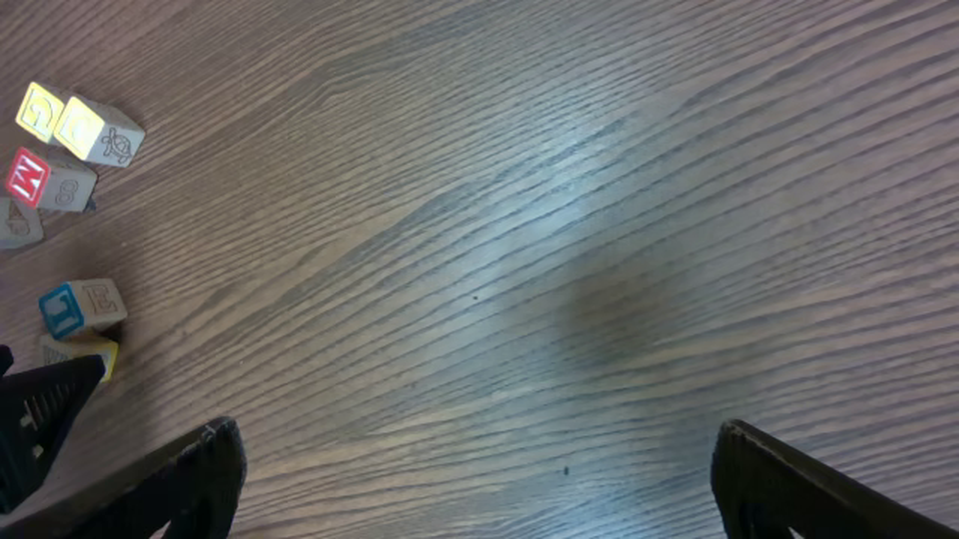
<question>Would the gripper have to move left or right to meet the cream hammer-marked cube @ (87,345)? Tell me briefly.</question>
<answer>Left, as far as I can tell.</answer>
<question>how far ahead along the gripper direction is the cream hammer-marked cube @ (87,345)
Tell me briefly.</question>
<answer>19.5 centimeters along the approach axis.</answer>
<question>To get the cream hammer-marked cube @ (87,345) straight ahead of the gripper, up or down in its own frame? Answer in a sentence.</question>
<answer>It's down.</answer>
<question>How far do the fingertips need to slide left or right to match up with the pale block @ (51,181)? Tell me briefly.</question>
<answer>Best guess: 27.3 centimeters to the left.</answer>
